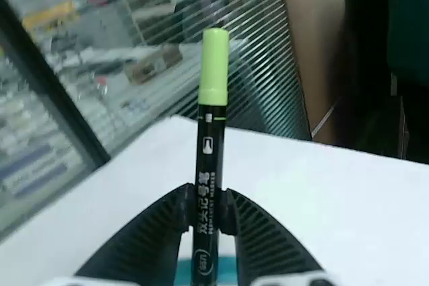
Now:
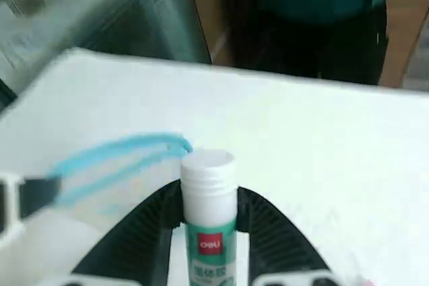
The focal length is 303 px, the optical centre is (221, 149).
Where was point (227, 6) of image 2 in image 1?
[333, 86]
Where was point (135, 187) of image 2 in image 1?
out of view
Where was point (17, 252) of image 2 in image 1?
out of view
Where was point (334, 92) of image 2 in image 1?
out of view
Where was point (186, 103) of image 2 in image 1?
[287, 186]
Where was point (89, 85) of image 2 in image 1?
[180, 153]
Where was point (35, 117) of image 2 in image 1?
[121, 181]
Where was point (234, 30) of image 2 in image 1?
[337, 110]
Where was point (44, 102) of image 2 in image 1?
[133, 166]
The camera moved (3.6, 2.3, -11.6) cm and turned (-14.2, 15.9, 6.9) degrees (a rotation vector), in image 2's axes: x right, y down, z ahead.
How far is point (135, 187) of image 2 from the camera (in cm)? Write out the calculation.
Same point in image 1: out of view, so can't triangulate
Depth by eye ~ 48.3 cm
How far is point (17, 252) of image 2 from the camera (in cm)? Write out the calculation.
Same point in image 1: out of view, so can't triangulate
Depth by eye ~ 45.3 cm
